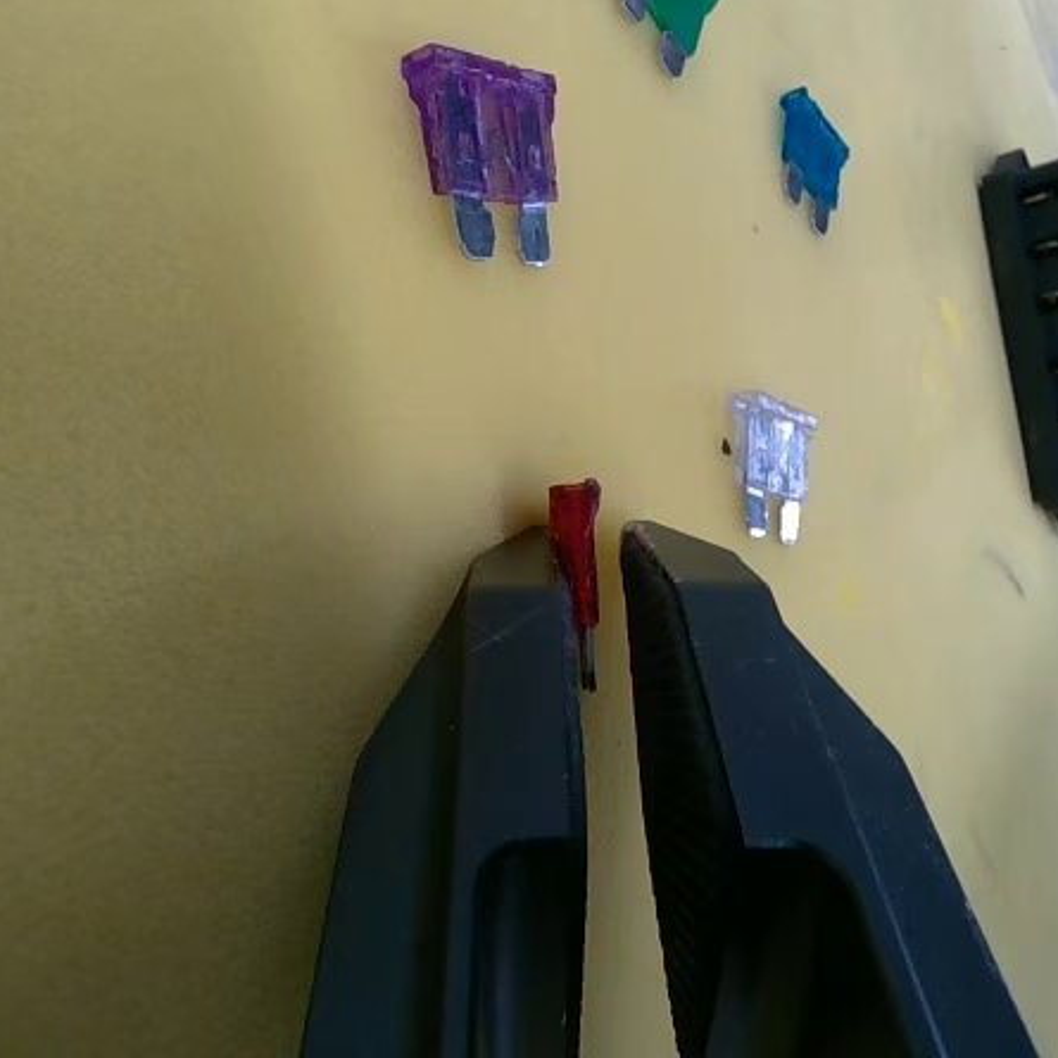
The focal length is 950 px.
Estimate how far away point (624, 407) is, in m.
0.11
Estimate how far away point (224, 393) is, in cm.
7.3
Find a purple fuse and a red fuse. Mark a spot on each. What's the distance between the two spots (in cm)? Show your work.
Purple fuse: pixel (488, 131), depth ≈ 9.5 cm
Red fuse: pixel (571, 545), depth ≈ 9.4 cm
Difference across the image ≈ 4.2 cm
Depth difference = 9.5 − 9.4 = 0.1 cm
Total distance = √(difference across the image² + depth difference²) = √(4.2² + 0.1²) = 4.2 cm
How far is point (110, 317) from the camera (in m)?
0.07
